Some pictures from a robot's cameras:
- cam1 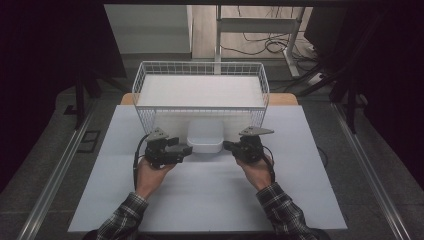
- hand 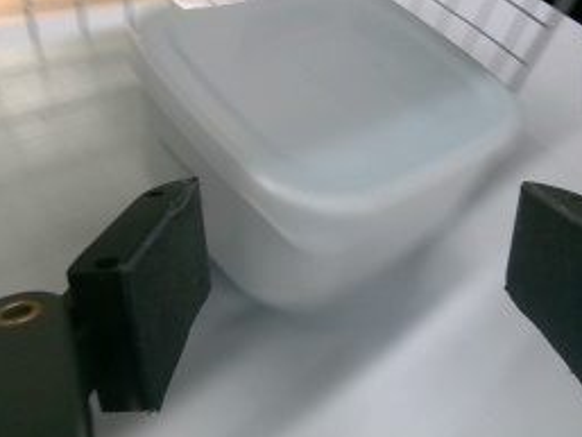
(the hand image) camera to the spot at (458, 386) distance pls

About 0.191 meters

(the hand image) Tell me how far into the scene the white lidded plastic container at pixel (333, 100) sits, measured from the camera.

About 0.166 meters

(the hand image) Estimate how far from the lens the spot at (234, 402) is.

About 0.173 meters

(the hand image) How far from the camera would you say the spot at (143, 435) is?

About 0.160 meters

